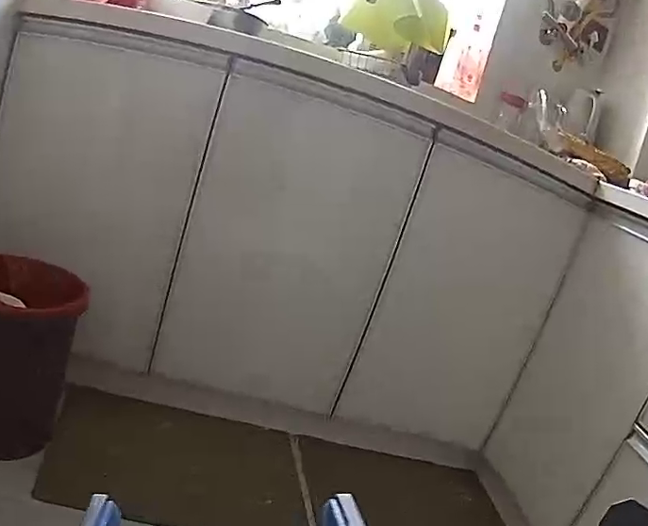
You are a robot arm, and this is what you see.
**Tell me the distance between the camera and point 492,419. Measure in centimetres. Answer in JSON.**
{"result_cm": 132.6}

**Tell me the distance between the camera and point 543,172. Measure in centimetres. Answer in JSON.**
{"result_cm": 116.4}

**Tell me the distance between the camera and point 535,202. Measure in centimetres. Answer in JSON.**
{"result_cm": 118.1}

**Tell me the distance between the camera and point 220,222. Measure in centimetres. Answer in JSON.**
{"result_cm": 108.1}

**Tell me the distance between the camera and point 243,295. Measure in centimetres. Answer in JSON.**
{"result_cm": 113.1}

